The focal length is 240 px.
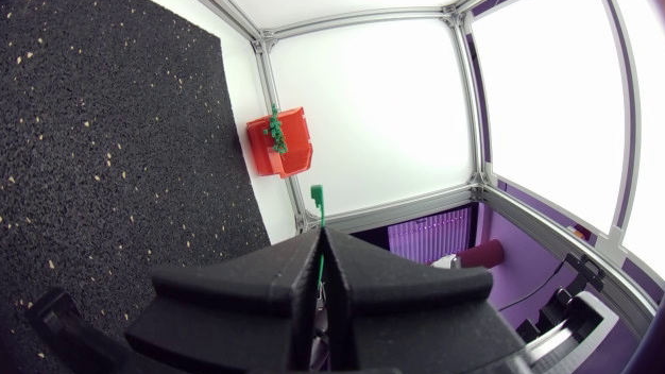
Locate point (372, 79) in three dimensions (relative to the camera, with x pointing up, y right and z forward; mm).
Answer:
(376, 144, 779)

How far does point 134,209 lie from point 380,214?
83.2 cm

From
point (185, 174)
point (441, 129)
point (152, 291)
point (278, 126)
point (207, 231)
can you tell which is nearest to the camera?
point (152, 291)

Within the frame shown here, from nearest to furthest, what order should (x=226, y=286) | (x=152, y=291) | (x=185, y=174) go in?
(x=226, y=286) < (x=152, y=291) < (x=185, y=174)

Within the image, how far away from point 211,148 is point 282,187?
0.46 meters

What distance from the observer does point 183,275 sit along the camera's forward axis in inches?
1.53

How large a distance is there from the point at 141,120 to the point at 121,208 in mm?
93

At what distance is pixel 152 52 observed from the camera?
0.18m

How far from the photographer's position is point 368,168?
88.3 centimetres

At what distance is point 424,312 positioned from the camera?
41mm

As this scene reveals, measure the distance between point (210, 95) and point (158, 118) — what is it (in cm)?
15.5

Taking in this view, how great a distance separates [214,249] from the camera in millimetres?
283

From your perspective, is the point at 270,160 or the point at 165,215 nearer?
the point at 165,215

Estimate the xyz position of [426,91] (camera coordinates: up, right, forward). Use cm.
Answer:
(34.5, 35.2, 79.4)

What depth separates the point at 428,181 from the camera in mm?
904

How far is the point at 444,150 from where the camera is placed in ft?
2.84

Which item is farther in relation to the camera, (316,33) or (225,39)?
(316,33)

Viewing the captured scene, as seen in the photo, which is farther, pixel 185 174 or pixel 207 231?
pixel 207 231

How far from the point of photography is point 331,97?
79.7cm

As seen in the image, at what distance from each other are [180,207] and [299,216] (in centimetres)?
66.7

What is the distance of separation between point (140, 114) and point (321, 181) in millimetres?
736

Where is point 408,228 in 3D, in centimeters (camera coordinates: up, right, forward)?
(-54.2, 96.5, 293.4)

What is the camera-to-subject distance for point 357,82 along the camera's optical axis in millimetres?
782
